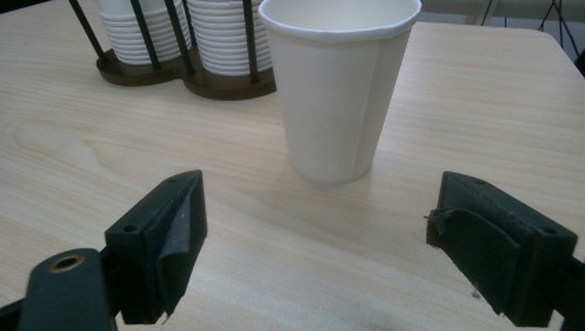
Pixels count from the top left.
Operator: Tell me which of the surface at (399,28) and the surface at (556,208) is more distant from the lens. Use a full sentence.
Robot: When the surface at (399,28) and the surface at (556,208) are compared by camera distance, the farther is the surface at (556,208).
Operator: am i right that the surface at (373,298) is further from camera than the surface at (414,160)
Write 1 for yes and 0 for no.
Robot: 0
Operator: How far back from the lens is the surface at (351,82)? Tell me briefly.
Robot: The scene depth at the surface at (351,82) is 13.0 cm.
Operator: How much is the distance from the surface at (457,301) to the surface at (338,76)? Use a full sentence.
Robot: The real-world distance between the surface at (457,301) and the surface at (338,76) is approximately 10.8 cm.
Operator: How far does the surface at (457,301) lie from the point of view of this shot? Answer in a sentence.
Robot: The camera's distance to the surface at (457,301) comes out to 12.6 cm.
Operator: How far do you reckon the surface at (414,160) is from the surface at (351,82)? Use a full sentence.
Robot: From the surface at (414,160) to the surface at (351,82) it is 8.5 cm.
